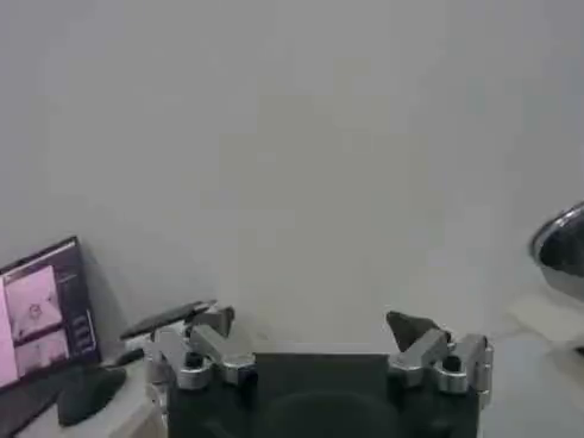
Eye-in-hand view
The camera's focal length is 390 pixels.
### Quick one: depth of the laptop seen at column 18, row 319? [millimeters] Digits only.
811

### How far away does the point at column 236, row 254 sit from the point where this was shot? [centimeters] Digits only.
73.8

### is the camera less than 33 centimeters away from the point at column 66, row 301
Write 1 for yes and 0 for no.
0

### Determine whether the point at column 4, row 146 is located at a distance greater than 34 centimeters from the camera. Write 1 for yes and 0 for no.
1

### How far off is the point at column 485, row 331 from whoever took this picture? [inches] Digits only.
25.6

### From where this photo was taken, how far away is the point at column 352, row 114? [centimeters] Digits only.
64.8

